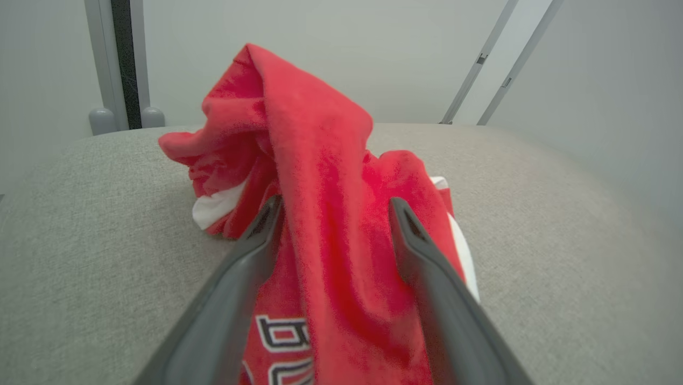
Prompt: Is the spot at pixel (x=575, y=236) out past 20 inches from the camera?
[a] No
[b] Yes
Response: a

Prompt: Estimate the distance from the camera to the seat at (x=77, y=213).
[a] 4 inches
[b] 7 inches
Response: b

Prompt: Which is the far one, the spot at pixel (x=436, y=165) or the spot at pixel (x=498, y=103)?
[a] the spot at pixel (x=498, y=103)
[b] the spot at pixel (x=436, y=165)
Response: a

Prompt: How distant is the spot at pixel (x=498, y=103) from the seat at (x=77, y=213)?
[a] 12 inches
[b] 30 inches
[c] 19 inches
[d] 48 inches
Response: d

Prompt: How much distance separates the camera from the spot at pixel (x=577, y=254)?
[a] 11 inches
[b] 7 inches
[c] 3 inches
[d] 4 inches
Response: a

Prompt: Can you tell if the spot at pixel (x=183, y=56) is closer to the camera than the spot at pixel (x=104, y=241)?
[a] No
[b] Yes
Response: a

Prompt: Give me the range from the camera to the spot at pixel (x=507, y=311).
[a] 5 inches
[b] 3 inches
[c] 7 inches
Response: c

